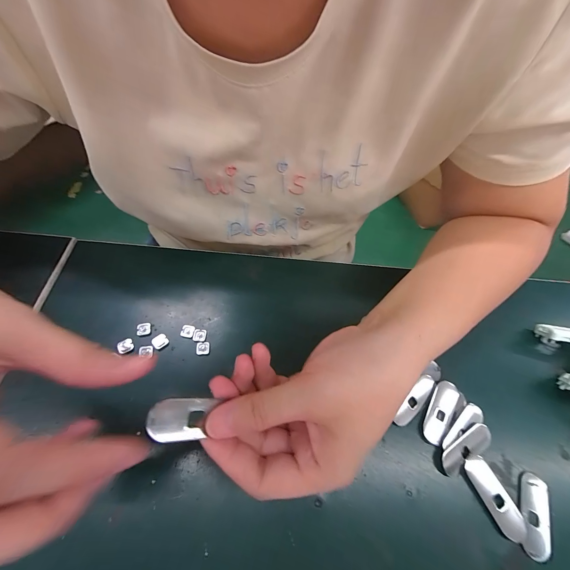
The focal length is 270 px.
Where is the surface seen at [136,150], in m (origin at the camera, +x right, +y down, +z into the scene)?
(-0.105, -0.095, 0.190)

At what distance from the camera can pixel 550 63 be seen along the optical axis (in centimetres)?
15.8

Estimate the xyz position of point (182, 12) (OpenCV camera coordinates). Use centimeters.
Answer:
(-5.4, -14.3, 14.1)

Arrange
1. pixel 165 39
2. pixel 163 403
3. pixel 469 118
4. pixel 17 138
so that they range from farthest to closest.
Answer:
pixel 17 138 > pixel 469 118 > pixel 165 39 > pixel 163 403

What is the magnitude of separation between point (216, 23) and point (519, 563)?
379 millimetres

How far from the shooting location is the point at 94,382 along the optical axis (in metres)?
0.121

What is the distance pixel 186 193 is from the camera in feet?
0.729

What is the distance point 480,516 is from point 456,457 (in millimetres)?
35

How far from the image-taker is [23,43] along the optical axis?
6.26 inches

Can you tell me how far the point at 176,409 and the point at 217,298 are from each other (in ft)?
0.593

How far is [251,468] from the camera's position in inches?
5.38

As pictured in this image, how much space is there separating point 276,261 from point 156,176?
0.157 meters

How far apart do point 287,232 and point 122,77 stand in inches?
6.23

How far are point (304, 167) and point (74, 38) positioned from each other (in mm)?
150

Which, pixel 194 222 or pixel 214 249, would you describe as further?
pixel 214 249

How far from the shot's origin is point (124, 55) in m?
0.156

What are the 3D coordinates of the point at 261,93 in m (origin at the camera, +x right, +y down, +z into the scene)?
(-0.015, -0.118, 0.166)

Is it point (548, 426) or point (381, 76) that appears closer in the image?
point (381, 76)

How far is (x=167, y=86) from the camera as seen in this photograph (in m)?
0.173

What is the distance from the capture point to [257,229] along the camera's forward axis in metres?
0.254

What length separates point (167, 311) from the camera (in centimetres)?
23.5

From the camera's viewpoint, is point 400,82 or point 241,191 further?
point 241,191

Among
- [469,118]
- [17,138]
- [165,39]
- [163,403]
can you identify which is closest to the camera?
[163,403]
